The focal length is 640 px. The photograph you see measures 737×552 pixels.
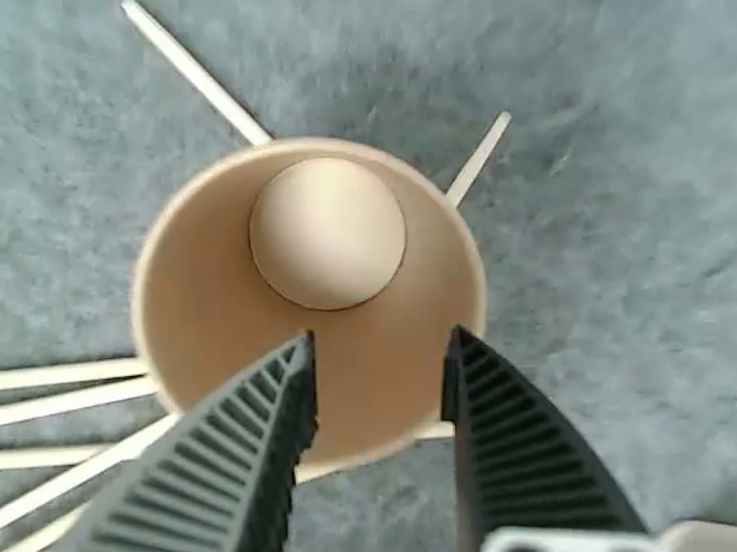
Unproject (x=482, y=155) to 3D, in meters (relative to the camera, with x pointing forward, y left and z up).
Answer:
(0.218, -0.039, 0.041)

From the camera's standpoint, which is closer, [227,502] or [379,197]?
[227,502]

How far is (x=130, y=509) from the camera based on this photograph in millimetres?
85

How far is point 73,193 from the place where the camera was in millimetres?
197

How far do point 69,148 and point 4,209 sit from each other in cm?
2.8

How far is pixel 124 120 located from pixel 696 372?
21.8 centimetres

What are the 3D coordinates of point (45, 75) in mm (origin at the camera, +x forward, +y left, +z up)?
(191, 96, 60)

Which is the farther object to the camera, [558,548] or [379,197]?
[379,197]

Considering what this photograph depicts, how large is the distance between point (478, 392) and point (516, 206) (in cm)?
12.5

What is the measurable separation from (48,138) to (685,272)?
0.22 m

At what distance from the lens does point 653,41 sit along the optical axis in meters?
0.22

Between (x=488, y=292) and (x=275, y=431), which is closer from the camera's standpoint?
(x=275, y=431)

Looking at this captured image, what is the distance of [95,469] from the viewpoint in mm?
203

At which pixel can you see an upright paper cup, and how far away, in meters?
[329, 230], 0.206 meters

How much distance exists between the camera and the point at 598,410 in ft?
0.78

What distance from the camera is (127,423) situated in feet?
0.68

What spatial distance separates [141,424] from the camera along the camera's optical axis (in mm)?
207

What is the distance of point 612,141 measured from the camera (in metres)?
0.22
